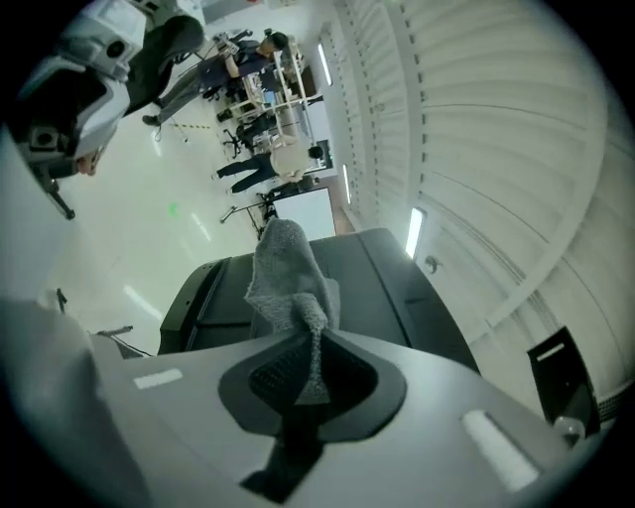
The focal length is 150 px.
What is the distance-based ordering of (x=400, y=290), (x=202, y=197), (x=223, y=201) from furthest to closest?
(x=223, y=201), (x=202, y=197), (x=400, y=290)

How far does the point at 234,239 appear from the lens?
2.380 m

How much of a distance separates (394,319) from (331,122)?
502.6 cm

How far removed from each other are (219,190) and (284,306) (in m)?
2.784

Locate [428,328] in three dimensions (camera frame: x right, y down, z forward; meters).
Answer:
(0.200, 0.136, 0.221)

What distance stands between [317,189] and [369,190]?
1750 mm

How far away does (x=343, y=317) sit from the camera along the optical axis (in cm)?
26.3

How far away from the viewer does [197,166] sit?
5.214 feet

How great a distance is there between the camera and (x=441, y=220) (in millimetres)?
1486

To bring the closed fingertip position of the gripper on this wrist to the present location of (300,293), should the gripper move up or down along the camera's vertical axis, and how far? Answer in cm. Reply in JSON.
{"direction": "up", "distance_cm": 2.2}

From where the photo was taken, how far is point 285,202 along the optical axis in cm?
226.7

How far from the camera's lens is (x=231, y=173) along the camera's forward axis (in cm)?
206.1

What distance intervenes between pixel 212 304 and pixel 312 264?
0.383 metres

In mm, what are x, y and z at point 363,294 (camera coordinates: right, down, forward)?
(94, 83, 298)

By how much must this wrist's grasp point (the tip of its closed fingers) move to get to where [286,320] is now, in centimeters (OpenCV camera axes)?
(-1.9, 0.1, 0.7)

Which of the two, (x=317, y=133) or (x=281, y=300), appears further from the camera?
(x=317, y=133)

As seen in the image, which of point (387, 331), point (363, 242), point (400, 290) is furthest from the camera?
point (363, 242)

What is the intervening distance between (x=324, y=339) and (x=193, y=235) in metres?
2.061

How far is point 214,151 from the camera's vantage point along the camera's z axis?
1971 mm

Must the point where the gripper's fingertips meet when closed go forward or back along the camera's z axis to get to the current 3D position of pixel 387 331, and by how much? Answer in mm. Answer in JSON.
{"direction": "forward", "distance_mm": 122}

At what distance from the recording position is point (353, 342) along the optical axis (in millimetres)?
83

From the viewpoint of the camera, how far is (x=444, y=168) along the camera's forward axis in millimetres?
1197

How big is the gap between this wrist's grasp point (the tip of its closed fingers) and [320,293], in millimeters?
26

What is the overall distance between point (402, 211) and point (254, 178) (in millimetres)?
2503

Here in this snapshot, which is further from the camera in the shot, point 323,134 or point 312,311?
point 323,134

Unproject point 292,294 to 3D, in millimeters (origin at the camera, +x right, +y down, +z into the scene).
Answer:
(-21, 32, 118)

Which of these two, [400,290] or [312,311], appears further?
[400,290]
